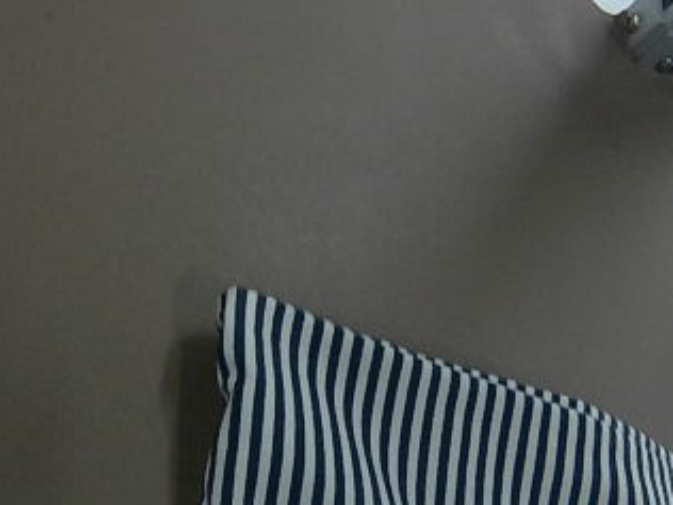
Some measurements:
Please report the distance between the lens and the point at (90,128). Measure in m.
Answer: About 0.314 m.
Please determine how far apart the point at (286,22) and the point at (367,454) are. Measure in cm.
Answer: I'd say 16.8 cm.
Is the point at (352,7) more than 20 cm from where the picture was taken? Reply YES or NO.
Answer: YES.
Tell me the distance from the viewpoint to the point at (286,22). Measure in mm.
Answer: That's 373 mm.
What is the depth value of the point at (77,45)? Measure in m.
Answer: It's about 0.327 m away.
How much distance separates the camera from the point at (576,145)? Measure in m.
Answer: It's 0.413 m away.
